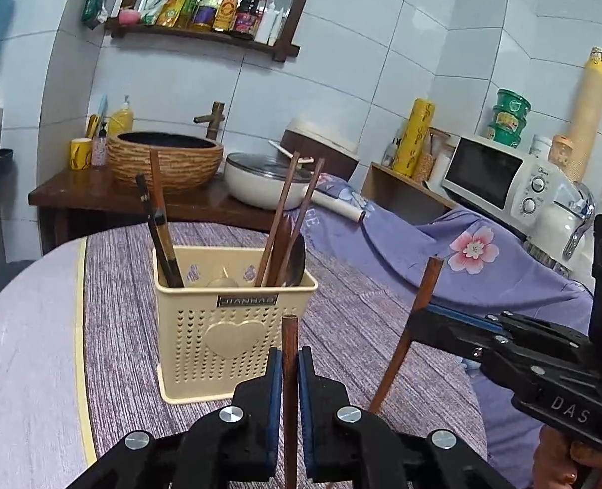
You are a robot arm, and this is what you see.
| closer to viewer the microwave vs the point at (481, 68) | the microwave |
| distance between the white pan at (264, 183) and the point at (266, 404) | 791 millimeters |
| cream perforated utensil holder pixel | (234, 335) |
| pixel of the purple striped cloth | (132, 339) |
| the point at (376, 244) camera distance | 876 millimeters |
